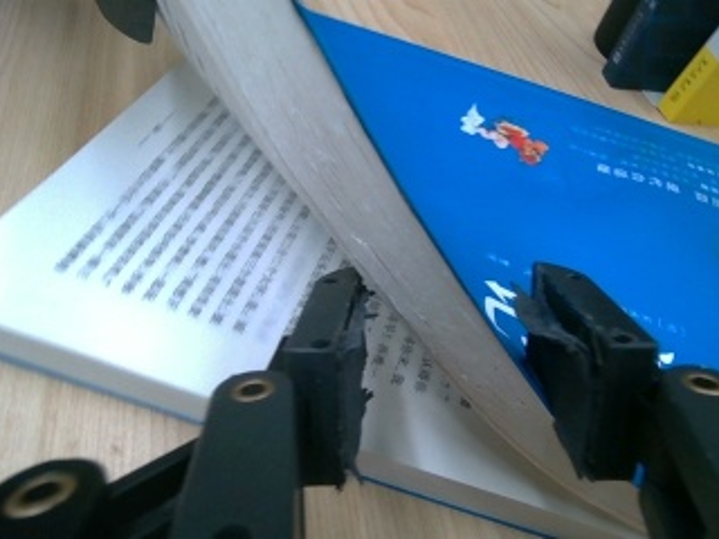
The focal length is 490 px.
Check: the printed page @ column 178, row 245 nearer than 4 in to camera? no
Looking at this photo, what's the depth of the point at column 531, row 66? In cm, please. 26.6
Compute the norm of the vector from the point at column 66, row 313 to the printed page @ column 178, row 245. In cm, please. 3.4
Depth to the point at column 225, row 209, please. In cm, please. 16.1
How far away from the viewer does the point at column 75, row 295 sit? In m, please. 0.138
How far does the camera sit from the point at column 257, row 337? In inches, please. 5.0
